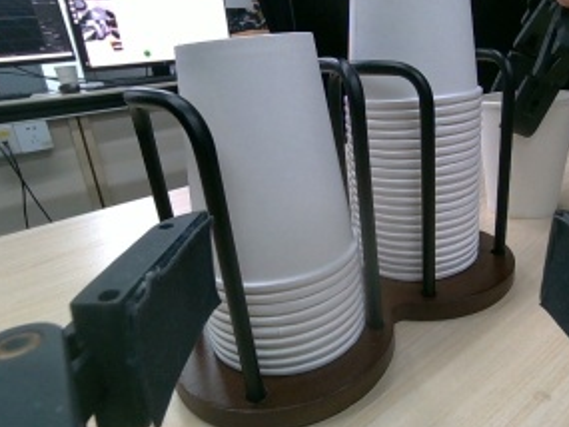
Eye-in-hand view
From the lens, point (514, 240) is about 29 cm away.
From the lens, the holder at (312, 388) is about 17 cm away.
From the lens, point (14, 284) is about 34 cm away.
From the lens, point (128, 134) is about 159 cm away.
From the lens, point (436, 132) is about 20 cm away.
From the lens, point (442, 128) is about 20 cm away.
